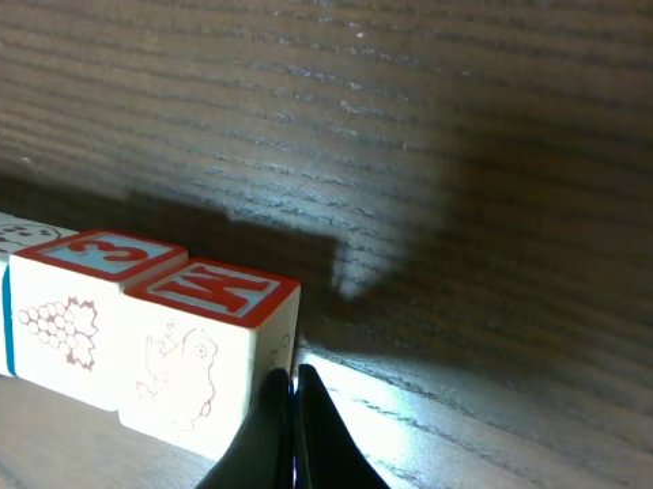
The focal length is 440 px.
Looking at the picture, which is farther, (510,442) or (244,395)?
(510,442)

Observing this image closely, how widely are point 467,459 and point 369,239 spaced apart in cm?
5.6

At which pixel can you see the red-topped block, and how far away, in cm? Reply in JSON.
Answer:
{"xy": [210, 291], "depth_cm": 9.0}

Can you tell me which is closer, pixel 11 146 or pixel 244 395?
pixel 244 395

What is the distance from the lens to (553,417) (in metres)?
0.10

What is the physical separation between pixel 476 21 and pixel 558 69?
17 mm

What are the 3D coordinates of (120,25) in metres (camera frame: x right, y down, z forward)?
(-0.050, -0.053, 0.102)

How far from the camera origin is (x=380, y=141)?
0.309 ft

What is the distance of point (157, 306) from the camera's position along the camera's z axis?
0.261 feet

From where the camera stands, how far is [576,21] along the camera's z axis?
0.269 feet

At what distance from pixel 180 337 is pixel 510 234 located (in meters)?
0.07

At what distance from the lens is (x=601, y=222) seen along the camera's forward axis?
0.09 m

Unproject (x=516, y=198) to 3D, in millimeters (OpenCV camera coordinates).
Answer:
(37, -9, 91)

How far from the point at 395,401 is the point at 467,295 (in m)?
0.03

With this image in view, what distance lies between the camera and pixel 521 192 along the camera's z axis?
0.295ft

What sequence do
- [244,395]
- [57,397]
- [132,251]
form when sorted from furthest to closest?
[57,397]
[132,251]
[244,395]

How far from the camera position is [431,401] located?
0.342ft

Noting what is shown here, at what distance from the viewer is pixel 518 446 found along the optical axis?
102mm
